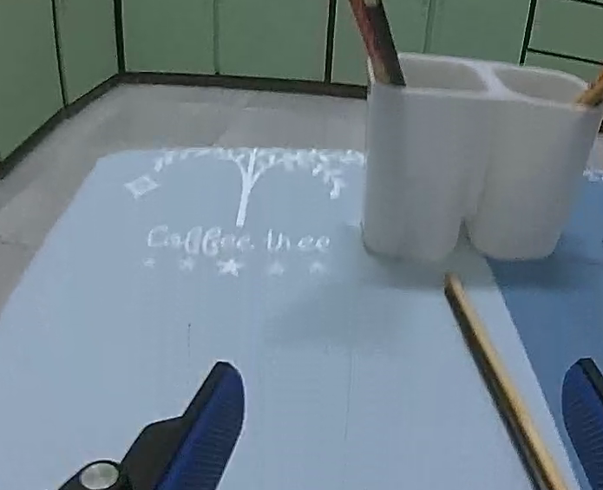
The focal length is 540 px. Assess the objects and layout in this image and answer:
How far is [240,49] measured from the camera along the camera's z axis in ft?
6.62

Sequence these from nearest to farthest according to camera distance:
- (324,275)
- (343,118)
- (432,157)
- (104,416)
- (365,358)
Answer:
(104,416) < (365,358) < (432,157) < (324,275) < (343,118)

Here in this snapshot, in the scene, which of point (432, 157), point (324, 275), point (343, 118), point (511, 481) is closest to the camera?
point (511, 481)

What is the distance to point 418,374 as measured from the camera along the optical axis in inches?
10.71

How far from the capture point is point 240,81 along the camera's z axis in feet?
6.88

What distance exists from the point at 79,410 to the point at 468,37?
74.15 inches

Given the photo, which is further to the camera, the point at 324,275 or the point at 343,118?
the point at 343,118

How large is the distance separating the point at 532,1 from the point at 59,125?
179.7 cm

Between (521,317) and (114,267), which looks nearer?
(521,317)

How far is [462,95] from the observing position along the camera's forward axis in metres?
0.28

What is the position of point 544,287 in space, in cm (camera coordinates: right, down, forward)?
(16.0, 2.9, 32.6)

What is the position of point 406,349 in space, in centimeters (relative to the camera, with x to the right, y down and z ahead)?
(5.7, 5.8, 28.7)

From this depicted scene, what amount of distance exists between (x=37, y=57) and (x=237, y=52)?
2.631 ft

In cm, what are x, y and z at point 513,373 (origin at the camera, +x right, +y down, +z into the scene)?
(11.3, 7.2, 26.8)

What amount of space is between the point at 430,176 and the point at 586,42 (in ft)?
5.89

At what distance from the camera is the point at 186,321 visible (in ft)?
1.00

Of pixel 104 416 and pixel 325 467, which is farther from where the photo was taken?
pixel 104 416

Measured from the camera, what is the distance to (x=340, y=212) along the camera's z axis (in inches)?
15.67

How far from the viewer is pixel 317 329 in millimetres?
301

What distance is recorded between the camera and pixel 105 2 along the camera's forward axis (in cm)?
192.0

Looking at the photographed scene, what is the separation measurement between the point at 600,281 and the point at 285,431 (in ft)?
0.79

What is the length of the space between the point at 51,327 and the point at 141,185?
16.5 cm

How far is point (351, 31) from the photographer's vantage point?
1876mm
